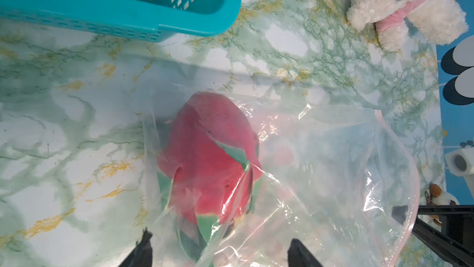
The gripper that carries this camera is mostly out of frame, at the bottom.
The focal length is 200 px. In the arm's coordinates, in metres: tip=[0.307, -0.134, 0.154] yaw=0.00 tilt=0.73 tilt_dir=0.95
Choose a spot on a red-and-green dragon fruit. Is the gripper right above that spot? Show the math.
Red-and-green dragon fruit: at (209, 159)
Where the gripper would land: (157, 198)
Offset right in the picture ≈ 0.025 m
Offset up in the picture ≈ 0.039 m
Picture right, in the arm's axes = (cos(yaw), sin(yaw)) = (cos(0.00), sin(0.00)) = (1.000, 0.000)
Picture up, in the arm's axes = (-sin(yaw), cos(yaw)) = (0.000, 1.000)
Move = offset right * picture right + offset up * picture up = 0.025 * (1.000, 0.000) + 0.039 * (0.000, 1.000) = (0.025, 0.039) m
Goal = tip + move = (0.307, -0.134) + (0.025, 0.039) = (0.332, -0.095) m
Length of the move = sqrt(0.025^2 + 0.039^2) = 0.046 m
Lined up (within 0.02 m)? 0.046 >= 0.02, so no
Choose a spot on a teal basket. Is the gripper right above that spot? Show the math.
Teal basket: at (74, 5)
Where the gripper would land: (157, 198)
Offset right in the picture ≈ -0.067 m
Offset up in the picture ≈ 0.116 m
Picture right, in the arm's axes = (cos(yaw), sin(yaw)) = (cos(0.00), sin(0.00)) = (1.000, 0.000)
Picture up, in the arm's axes = (-sin(yaw), cos(yaw)) = (0.000, 1.000)
Move = offset right * picture right + offset up * picture up = -0.067 * (1.000, 0.000) + 0.116 * (0.000, 1.000) = (-0.067, 0.116) m
Goal = tip + move = (0.307, -0.134) + (-0.067, 0.116) = (0.240, -0.018) m
Length of the move = sqrt((-0.067)^2 + 0.116^2) = 0.134 m
Lined up (within 0.02 m)? 0.134 >= 0.02, so no
